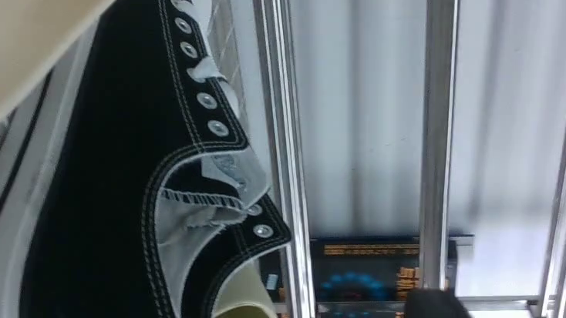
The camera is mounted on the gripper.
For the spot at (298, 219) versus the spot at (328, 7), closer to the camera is the spot at (328, 7).
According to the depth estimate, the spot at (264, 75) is 30.4 in from the camera.
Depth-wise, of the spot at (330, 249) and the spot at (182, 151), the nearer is the spot at (182, 151).
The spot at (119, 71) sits 11.4 in from the camera.
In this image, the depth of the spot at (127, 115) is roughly 10.9 in.
